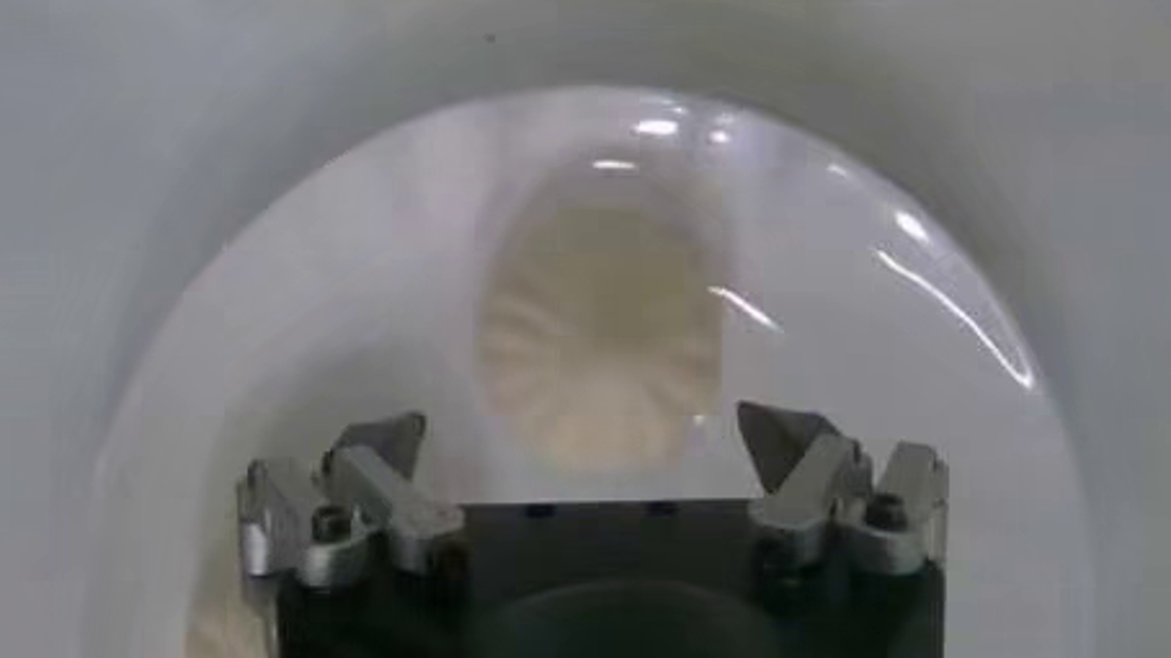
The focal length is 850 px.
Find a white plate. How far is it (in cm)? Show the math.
Position in the image: (313, 336)
Edges: (126, 396), (1045, 394)
Size in the image = sqrt((1045 - 126)**2 + (396 - 394)**2) = 919 px
Actual size ~ 29.0 cm
Depth = focal length * actual size / size in the image = 850 * 29.0 / 919 = 26.8 cm
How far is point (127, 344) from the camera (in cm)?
27.9
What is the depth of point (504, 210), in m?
0.274
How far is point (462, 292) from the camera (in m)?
0.278
